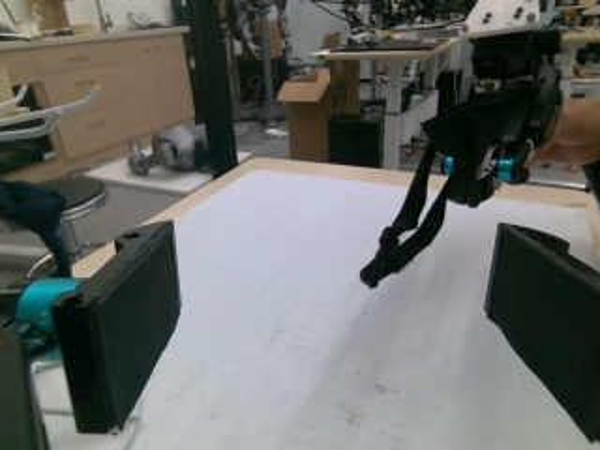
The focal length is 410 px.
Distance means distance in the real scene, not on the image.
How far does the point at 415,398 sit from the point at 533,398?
81 mm

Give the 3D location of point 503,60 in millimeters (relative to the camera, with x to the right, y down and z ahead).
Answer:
(152, -123, 305)

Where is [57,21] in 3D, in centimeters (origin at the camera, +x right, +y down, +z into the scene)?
(-166.4, -139.3, 273.1)

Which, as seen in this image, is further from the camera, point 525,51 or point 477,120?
point 525,51

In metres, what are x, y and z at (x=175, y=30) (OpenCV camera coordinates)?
(-1.018, -1.582, 3.281)

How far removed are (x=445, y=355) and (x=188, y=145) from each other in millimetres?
2348

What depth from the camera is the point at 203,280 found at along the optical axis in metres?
0.43

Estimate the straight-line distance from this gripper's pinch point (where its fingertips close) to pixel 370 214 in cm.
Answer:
44.1

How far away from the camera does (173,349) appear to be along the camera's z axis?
34.3 cm

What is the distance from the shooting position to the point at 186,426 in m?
0.28

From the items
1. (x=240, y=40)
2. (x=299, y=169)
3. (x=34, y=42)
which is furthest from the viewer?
(x=240, y=40)

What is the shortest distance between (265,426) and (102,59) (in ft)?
10.17

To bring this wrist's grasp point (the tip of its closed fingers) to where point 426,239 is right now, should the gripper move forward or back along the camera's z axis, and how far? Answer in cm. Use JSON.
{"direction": "forward", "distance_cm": 18.1}

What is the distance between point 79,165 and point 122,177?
1.445ft

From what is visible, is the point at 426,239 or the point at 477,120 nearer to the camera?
the point at 477,120

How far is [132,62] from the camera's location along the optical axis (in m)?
2.97

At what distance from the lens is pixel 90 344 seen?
6.2 cm

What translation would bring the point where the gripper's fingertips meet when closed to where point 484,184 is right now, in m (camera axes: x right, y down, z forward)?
(0.119, -0.035, 0.167)

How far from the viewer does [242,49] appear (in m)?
3.62

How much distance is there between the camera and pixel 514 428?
0.866 feet

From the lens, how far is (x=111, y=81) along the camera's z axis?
2852 millimetres

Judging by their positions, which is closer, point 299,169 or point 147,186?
point 299,169

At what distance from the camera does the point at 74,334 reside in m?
0.06

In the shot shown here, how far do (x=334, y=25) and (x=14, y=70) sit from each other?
13.094 feet

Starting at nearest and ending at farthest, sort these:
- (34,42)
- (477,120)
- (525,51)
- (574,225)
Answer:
(477,120)
(525,51)
(574,225)
(34,42)

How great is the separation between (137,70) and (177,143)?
100.8 centimetres

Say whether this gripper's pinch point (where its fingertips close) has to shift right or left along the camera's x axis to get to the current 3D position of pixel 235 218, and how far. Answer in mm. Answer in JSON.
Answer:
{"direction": "left", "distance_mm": 97}
